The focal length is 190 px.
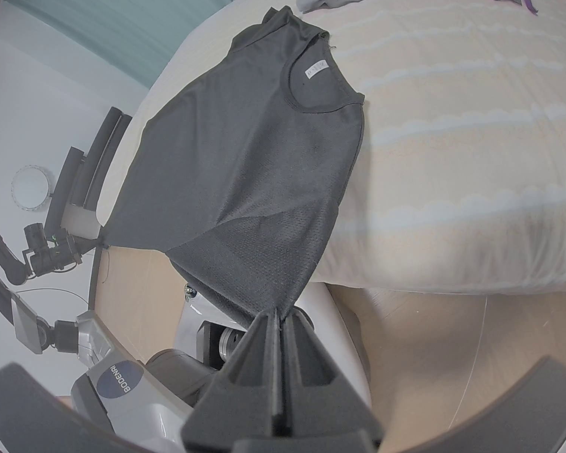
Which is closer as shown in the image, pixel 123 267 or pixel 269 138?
pixel 269 138

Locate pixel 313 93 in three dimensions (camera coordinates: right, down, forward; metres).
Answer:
(0.036, -0.153, 0.194)

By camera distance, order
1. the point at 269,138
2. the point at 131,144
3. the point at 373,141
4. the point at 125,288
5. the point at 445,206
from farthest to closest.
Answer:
1. the point at 125,288
2. the point at 131,144
3. the point at 269,138
4. the point at 373,141
5. the point at 445,206

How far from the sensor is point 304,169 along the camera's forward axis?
0.586ft

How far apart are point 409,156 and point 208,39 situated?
0.884 metres

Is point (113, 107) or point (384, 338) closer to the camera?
point (384, 338)

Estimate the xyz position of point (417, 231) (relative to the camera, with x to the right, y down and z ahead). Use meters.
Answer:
(0.101, 0.005, 0.128)

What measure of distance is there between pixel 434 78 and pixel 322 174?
0.526 feet

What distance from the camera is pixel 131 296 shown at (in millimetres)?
1198

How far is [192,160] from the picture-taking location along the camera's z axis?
0.285 meters

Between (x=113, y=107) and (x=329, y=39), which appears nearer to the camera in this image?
(x=329, y=39)

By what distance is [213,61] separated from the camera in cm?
39.7

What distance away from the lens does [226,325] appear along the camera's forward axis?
1.338 ft

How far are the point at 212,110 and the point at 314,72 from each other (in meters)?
0.186

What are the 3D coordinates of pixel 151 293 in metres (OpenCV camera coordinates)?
(-0.822, 0.437, 1.046)

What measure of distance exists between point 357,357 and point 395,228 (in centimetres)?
29.2

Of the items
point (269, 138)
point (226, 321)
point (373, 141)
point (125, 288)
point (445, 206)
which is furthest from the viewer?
point (125, 288)

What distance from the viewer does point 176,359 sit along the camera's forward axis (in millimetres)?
287

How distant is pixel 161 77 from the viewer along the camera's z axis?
2.480 ft

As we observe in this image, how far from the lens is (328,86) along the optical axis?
187 millimetres

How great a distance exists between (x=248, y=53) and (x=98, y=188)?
2272 mm

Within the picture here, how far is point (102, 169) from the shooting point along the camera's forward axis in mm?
1534

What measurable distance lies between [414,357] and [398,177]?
52.0 cm
